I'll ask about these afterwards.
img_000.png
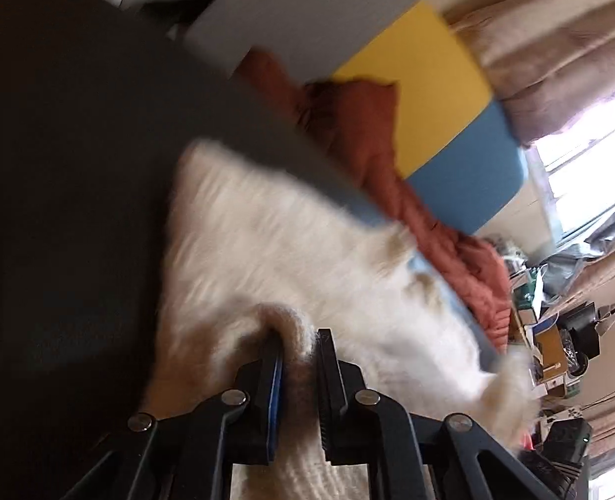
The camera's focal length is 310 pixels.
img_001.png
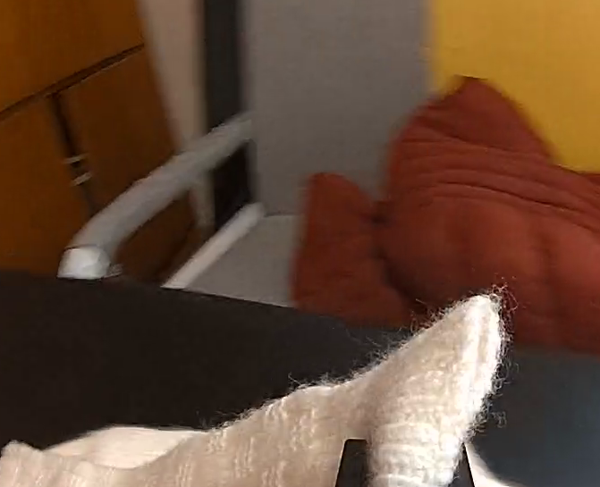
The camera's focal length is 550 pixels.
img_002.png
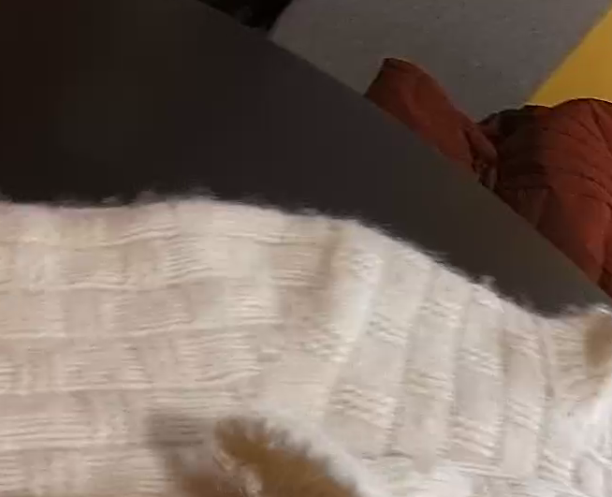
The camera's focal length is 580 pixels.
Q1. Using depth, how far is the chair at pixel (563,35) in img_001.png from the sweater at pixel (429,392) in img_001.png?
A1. 750 millimetres

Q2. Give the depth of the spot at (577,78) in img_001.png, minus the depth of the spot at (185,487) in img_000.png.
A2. 657 millimetres

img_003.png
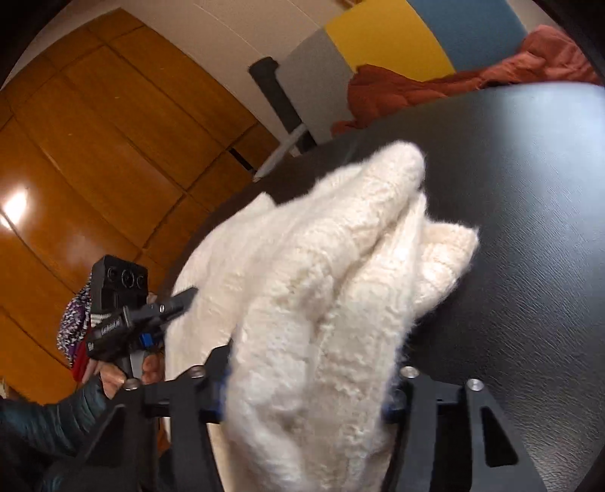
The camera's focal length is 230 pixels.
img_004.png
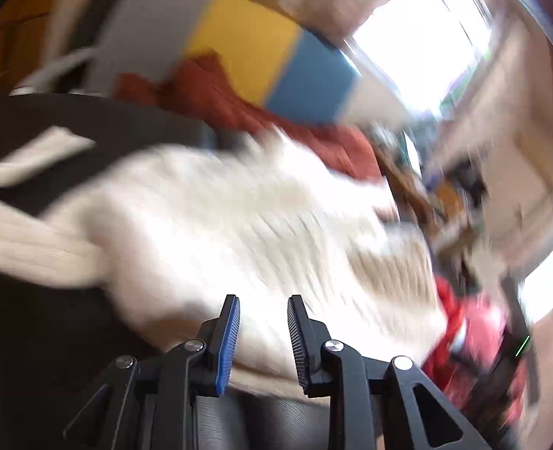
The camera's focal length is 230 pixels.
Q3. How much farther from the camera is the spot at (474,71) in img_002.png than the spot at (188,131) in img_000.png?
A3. 650 millimetres

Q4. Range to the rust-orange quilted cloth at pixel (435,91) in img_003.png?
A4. 355 millimetres

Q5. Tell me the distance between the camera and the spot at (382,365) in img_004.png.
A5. 68 millimetres

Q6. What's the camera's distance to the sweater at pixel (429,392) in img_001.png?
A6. 122 millimetres

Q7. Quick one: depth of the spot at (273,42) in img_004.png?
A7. 730 millimetres

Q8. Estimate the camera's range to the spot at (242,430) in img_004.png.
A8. 140 millimetres

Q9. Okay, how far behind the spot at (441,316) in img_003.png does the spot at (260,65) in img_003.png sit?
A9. 818 millimetres

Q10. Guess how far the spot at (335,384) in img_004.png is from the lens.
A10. 61 millimetres

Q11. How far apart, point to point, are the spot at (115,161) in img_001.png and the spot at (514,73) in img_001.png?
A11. 1041 millimetres

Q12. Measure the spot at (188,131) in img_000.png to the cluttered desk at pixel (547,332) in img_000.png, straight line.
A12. 2590 millimetres

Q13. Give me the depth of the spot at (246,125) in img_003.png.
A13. 1405 millimetres

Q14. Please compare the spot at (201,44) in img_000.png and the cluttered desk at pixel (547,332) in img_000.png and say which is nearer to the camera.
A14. the spot at (201,44) in img_000.png

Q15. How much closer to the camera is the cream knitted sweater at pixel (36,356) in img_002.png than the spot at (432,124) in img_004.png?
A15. 1117 millimetres

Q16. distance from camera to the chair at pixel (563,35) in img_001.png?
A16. 695 millimetres

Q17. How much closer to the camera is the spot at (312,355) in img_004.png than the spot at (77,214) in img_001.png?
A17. 1241 millimetres

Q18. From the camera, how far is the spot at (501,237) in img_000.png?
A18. 1389 millimetres

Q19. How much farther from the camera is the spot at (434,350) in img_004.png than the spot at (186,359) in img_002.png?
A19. 204 millimetres

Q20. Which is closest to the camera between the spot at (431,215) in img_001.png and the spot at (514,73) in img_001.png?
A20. the spot at (431,215) in img_001.png

